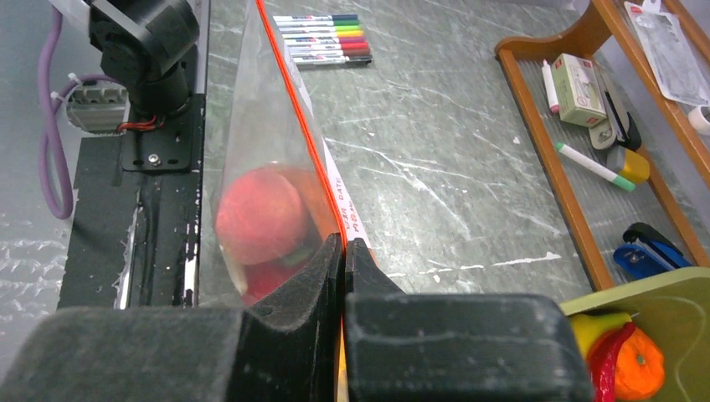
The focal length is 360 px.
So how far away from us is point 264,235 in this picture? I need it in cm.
About 24.4 cm
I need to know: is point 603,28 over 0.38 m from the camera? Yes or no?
Yes
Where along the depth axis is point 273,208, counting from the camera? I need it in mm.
About 233 mm
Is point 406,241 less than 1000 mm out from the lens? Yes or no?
Yes
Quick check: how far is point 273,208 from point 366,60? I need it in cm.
About 37.2 cm
